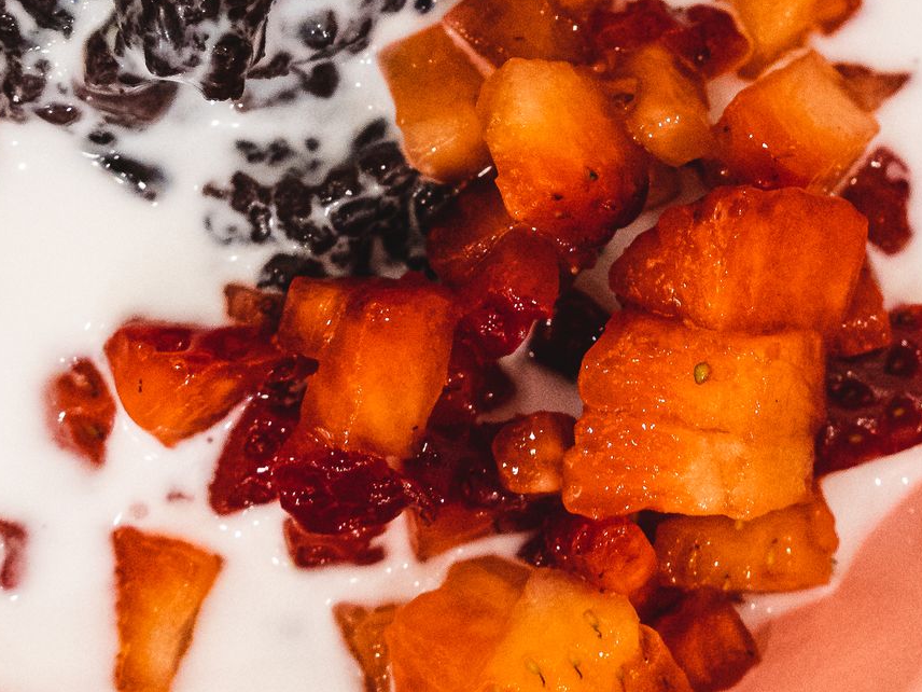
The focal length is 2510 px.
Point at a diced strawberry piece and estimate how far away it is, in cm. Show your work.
Position in the image: (520, 673)
Edges: (359, 667), (685, 675)
Size in the image = √((685 - 359)² + (675 - 667)²) = 326 px
Actual size ≈ 3.1 cm
Distance = focal length · actual size / size in the image = 2510 · 3.1 / 326 = 23.9 cm
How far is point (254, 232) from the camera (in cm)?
24.6
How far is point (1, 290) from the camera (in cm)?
24.4
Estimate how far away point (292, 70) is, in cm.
23.9
